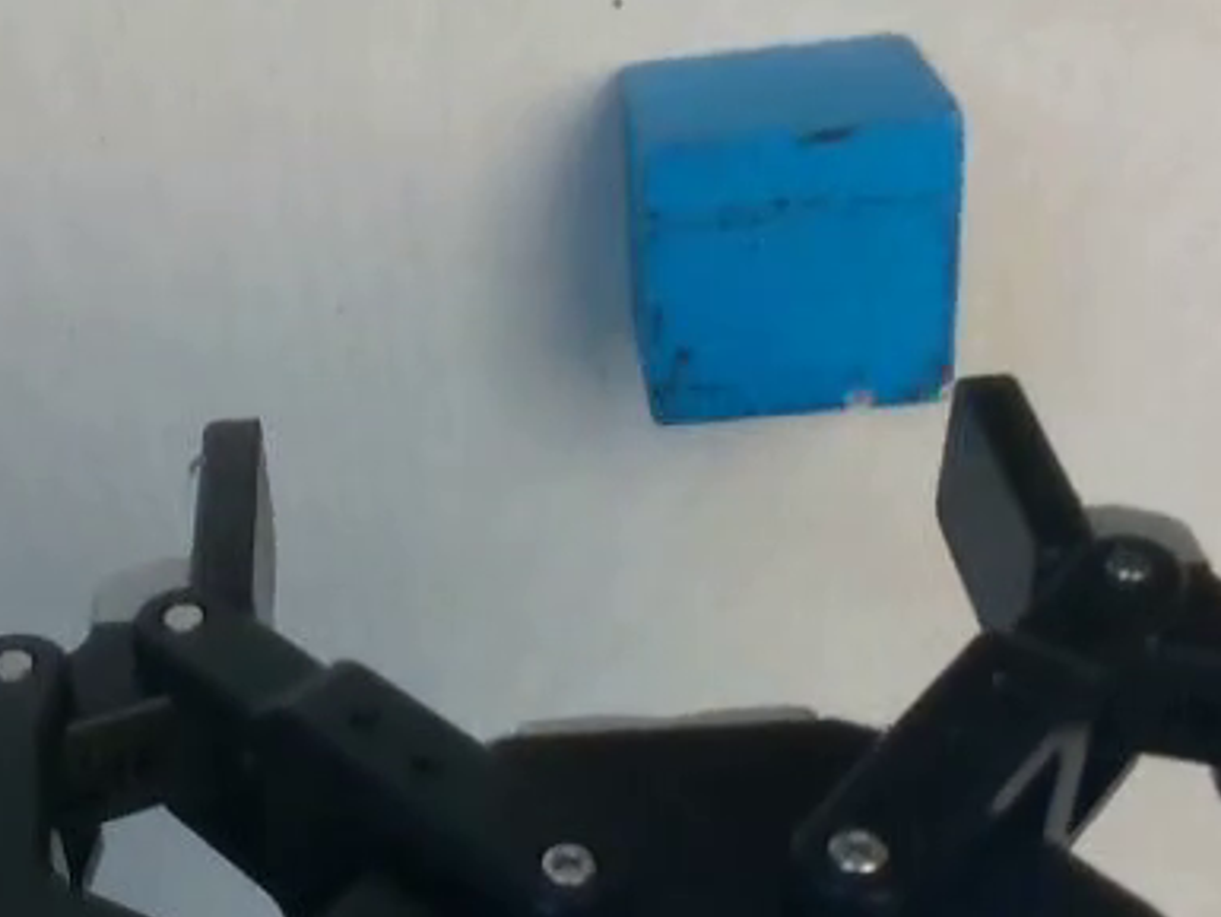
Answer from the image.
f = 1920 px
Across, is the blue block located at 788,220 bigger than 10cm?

No.

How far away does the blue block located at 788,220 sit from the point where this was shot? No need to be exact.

31cm or so.

